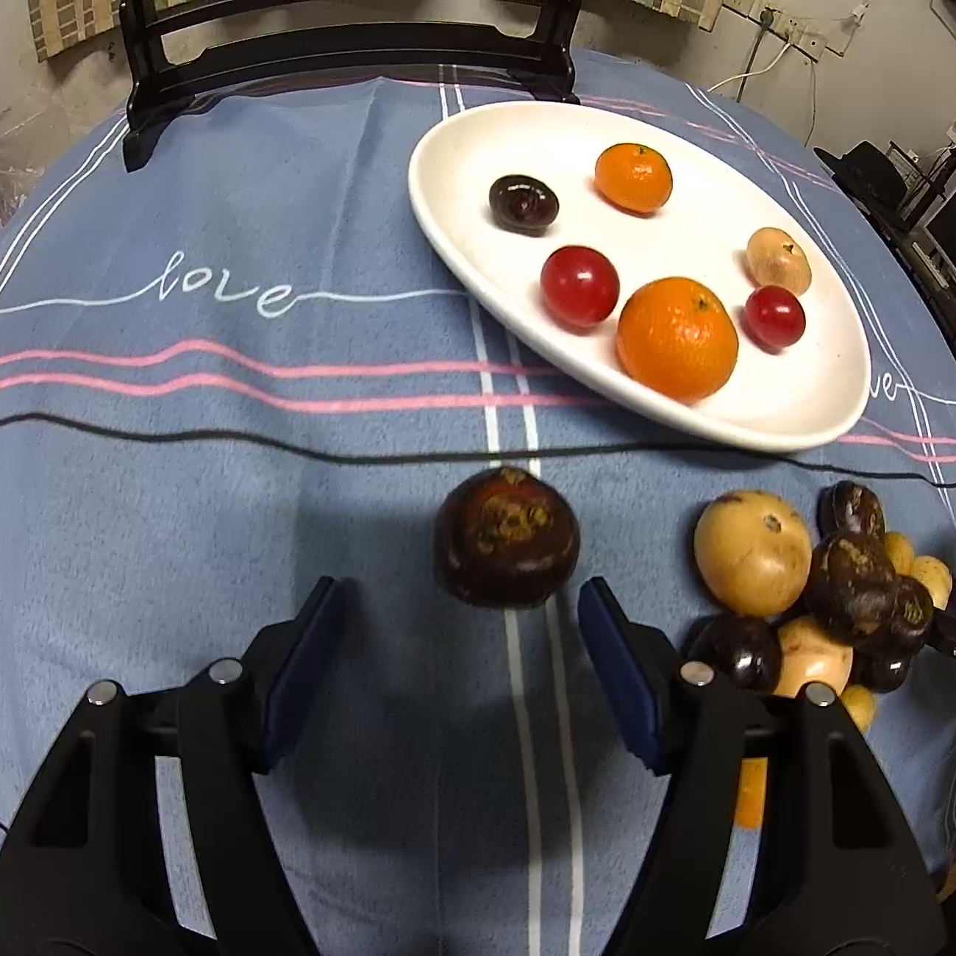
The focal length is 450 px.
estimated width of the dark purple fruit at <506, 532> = 41 mm
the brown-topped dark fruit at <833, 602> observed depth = 104 mm
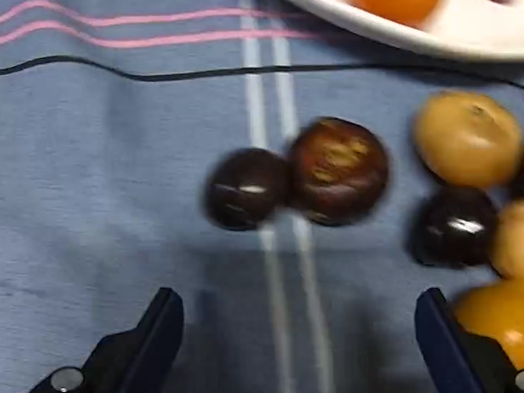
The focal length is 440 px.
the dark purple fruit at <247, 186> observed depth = 146 mm
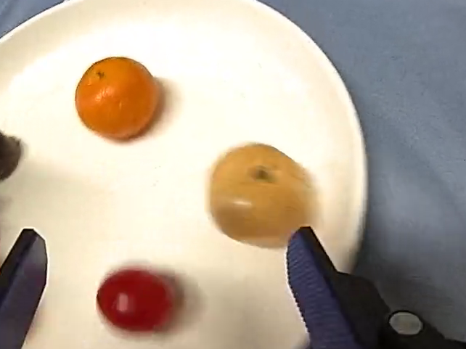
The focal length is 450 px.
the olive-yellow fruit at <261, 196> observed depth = 172 mm
